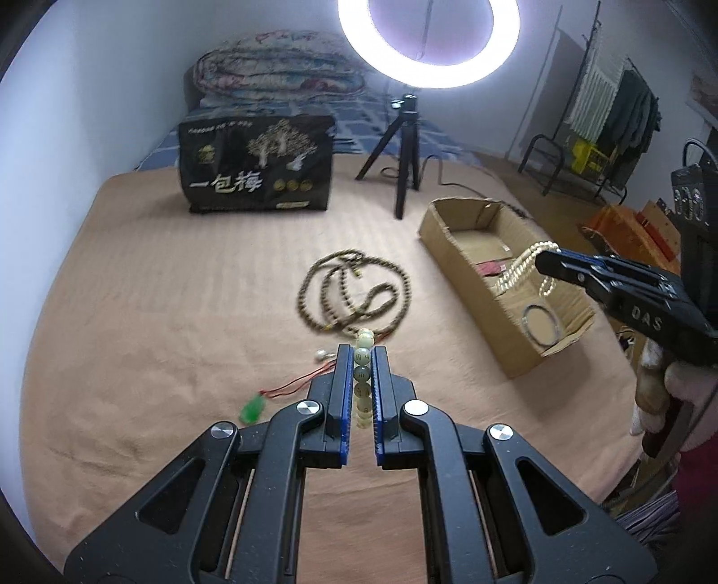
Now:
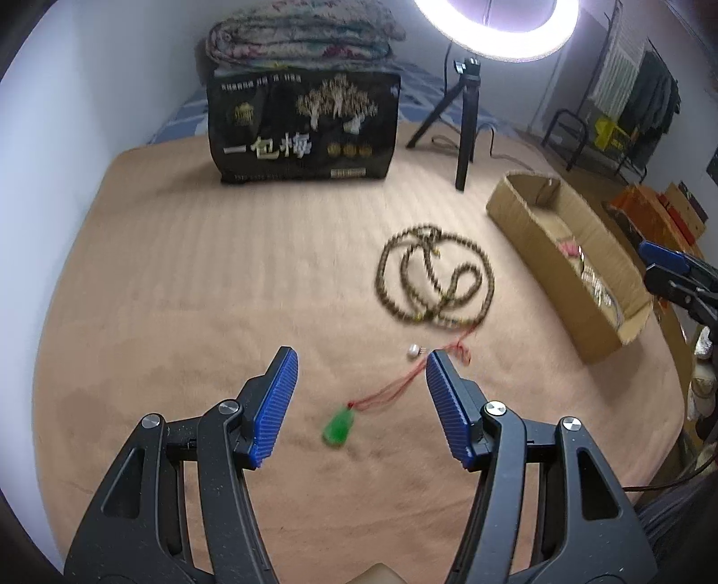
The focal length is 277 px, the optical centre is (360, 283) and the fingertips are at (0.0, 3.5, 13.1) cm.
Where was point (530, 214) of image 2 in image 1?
[448, 237]
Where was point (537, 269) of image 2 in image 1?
[459, 288]
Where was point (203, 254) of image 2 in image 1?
[169, 269]
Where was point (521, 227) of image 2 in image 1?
[443, 249]
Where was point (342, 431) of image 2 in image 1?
[254, 413]
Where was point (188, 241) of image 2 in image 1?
[159, 258]
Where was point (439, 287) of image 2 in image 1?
[350, 303]
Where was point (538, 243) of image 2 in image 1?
[456, 264]
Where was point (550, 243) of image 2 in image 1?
[465, 263]
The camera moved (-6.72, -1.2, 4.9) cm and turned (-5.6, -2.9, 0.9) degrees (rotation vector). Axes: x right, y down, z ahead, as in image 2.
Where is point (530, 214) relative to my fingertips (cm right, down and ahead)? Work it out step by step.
Match in image 1: (448, 237)
Lens distortion: too large to triangulate
Estimated depth ≈ 26.1 cm
Right of the camera ≈ 19.1 cm
Down from the camera ≈ -7.7 cm
Offset = (right, down, depth) - fingertips = (19.1, -7.7, 26.1) - (0.0, 3.5, 13.1) = (19.1, -11.2, 13.0) cm
Between the fingers? no
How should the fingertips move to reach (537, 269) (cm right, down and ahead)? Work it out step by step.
Match in image 1: (459, 288)
Lens distortion: too large to triangulate
Estimated depth ≈ 27.8 cm
Right of the camera ≈ 21.0 cm
Down from the camera ≈ -1.6 cm
Offset = (right, down, depth) - fingertips = (21.0, -1.6, 27.8) - (0.0, 3.5, 13.1) = (21.0, -5.1, 14.7) cm
Between the fingers? no
